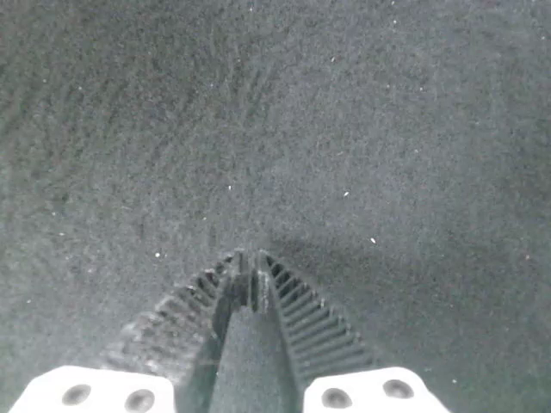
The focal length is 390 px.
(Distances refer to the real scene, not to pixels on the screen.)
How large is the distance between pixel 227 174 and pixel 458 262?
0.280 ft

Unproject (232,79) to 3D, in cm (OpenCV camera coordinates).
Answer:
(-1.3, -4.3, 14.0)

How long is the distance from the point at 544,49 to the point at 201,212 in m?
0.134

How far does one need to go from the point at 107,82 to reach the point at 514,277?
0.516 ft

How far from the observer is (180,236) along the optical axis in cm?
13.8

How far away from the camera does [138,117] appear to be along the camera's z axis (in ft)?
0.460

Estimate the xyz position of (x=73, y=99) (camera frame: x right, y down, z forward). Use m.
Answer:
(-0.071, -0.036, 0.141)

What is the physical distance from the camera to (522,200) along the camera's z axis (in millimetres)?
134

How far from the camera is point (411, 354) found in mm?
134

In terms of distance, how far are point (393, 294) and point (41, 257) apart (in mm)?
123

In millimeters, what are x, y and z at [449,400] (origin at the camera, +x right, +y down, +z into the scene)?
(61, 68, 133)

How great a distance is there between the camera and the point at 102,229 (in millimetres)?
139

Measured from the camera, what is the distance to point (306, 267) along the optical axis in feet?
0.446

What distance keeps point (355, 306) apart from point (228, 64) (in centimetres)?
9.6

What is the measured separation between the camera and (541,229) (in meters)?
0.133

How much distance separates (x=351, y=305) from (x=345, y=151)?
53 mm

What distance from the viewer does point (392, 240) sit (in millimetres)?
136

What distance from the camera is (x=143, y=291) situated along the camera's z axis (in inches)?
5.40
